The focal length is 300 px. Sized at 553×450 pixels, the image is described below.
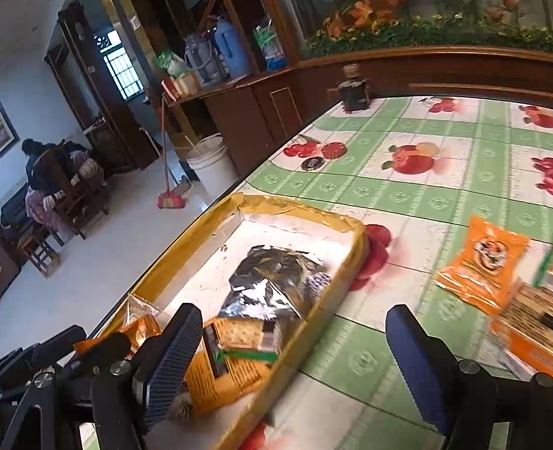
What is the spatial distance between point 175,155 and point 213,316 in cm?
247.6

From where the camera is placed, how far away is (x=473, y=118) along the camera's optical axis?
393 mm

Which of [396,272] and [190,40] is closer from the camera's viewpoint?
[396,272]

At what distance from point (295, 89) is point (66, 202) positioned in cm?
260.7

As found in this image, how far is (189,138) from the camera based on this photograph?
2.15 metres

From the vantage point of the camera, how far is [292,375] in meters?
0.20

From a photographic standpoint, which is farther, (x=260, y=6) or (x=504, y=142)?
(x=260, y=6)

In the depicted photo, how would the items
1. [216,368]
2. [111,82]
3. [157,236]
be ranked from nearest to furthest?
[216,368]
[157,236]
[111,82]

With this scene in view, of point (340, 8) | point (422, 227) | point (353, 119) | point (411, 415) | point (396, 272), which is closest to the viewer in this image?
point (411, 415)

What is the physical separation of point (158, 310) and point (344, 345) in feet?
0.60

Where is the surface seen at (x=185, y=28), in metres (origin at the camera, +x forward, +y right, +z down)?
(1.770, -0.701, -1.460)

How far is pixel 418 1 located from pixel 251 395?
1.34 metres

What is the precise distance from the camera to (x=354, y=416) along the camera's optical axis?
0.17m

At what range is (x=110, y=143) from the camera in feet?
11.49

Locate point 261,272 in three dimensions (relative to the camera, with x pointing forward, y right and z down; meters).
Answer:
(0.227, -0.012, 0.037)

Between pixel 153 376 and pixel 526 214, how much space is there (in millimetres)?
338

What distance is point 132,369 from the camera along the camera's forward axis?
0.08 metres

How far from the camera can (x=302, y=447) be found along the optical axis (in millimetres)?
164

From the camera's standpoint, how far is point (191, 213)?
209.1 centimetres

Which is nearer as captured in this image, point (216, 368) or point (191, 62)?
point (216, 368)

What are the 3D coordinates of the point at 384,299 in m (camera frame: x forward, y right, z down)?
(0.233, 0.091, 0.063)

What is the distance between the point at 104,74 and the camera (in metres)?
2.87

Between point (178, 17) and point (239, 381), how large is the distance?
92.70 inches
